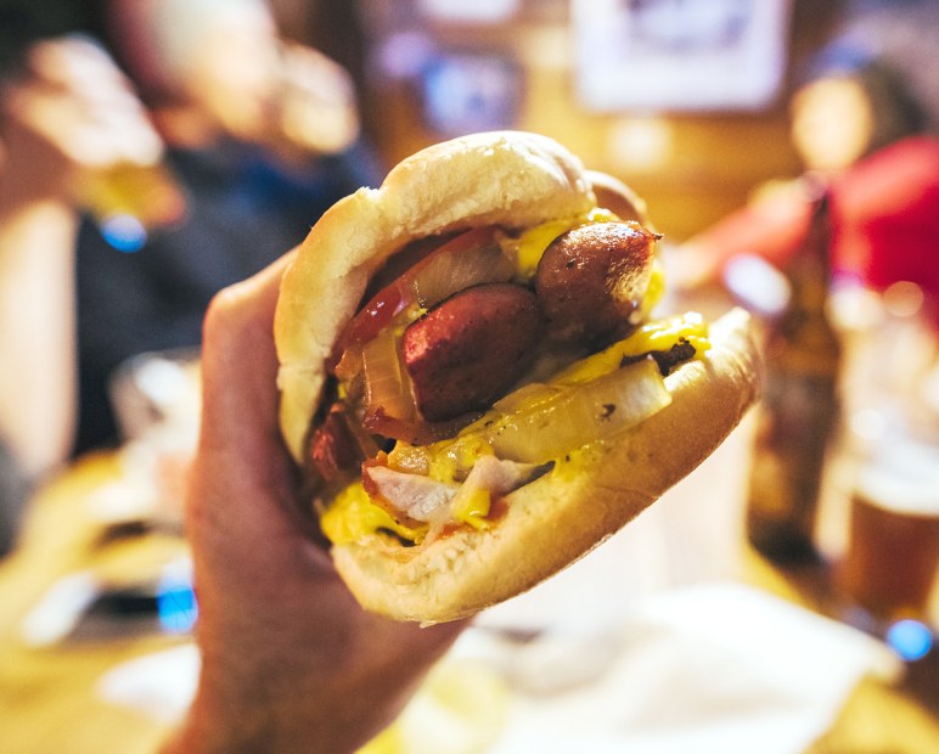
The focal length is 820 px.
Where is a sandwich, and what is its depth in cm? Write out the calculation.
Location: (490, 372)
Opposite edges: (363, 602), (603, 175)
Span in the image = √((603 − 363)² + (602 − 175)²) = 490 px
Actual span ≈ 13.5 cm
Distance = focal length × actual span ÷ span in the image = 820 × 13.5 ÷ 490 = 22.6 cm
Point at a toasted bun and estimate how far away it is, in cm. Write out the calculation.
Location: (574, 482)
Opposite edges: (403, 164), (571, 558)
Span in the image = √((571 − 403)² + (558 − 164)²) = 428 px
Actual span ≈ 11.5 cm
Distance = focal length × actual span ÷ span in the image = 820 × 11.5 ÷ 428 = 22.0 cm
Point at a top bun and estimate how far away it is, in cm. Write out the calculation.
Location: (398, 221)
Opposite edges: (276, 343), (544, 136)
Span in the image = √((544 − 276)² + (343 − 136)²) = 339 px
Actual span ≈ 9.2 cm
Distance = focal length × actual span ÷ span in the image = 820 × 9.2 ÷ 339 = 22.3 cm
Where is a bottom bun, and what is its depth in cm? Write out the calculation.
Location: (566, 499)
Opposite edges: (376, 612), (755, 378)
Span in the image = √((755 − 376)² + (612 − 378)²) = 445 px
Actual span ≈ 11.5 cm
Distance = focal length × actual span ÷ span in the image = 820 × 11.5 ÷ 445 = 21.2 cm
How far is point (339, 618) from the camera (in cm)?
26.3
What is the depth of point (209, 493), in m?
0.257
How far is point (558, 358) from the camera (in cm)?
25.0
